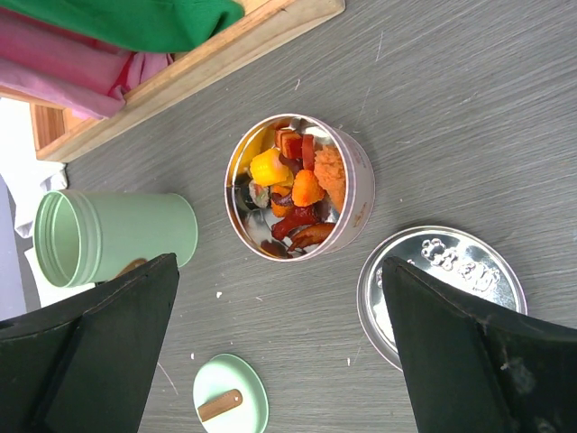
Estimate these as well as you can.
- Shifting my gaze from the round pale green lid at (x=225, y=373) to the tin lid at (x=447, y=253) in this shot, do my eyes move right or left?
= right
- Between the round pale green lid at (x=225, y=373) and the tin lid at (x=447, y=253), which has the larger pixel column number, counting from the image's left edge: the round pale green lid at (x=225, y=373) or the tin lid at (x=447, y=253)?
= the tin lid
